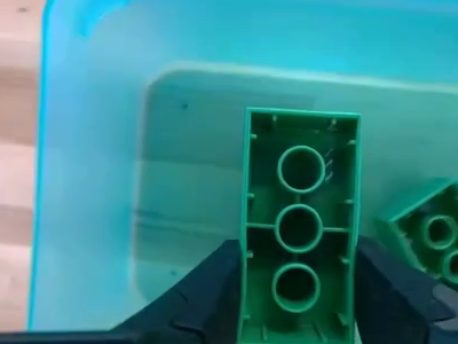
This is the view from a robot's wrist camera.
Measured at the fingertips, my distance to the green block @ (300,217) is 12 millimeters.
